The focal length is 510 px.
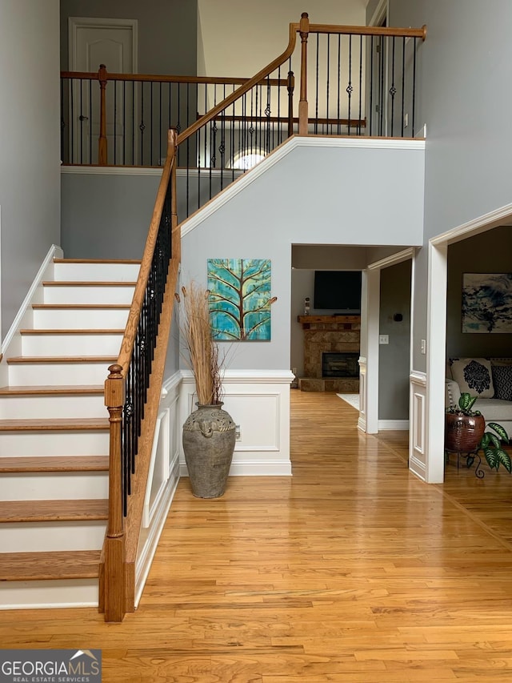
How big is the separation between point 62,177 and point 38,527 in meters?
3.91

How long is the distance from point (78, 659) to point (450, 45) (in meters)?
4.58

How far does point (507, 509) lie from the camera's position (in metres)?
3.73

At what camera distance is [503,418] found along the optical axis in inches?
224

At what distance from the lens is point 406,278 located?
645cm

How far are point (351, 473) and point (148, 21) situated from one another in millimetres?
6296

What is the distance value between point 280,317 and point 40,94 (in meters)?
2.65

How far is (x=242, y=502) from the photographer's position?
3867mm

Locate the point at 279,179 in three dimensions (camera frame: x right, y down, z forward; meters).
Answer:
(0.21, -1.42, 4.46)

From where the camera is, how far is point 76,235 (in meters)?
5.32

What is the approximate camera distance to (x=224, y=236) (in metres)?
4.48

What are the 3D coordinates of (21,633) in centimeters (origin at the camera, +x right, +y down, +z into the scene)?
(-100, 125, 217)

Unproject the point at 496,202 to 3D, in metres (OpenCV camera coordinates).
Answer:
(1.53, -0.88, 3.22)

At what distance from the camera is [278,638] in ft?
7.19

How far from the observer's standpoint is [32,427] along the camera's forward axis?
9.41 feet

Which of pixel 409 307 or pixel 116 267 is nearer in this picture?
pixel 116 267

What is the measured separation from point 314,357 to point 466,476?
20.7 ft

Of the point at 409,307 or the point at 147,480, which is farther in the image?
the point at 409,307

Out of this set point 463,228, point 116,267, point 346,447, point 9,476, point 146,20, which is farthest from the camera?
point 146,20

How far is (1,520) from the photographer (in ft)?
7.92

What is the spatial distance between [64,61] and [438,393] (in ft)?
20.6

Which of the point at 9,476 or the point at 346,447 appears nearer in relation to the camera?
the point at 9,476

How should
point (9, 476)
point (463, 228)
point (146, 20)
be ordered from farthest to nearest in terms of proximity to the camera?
1. point (146, 20)
2. point (463, 228)
3. point (9, 476)
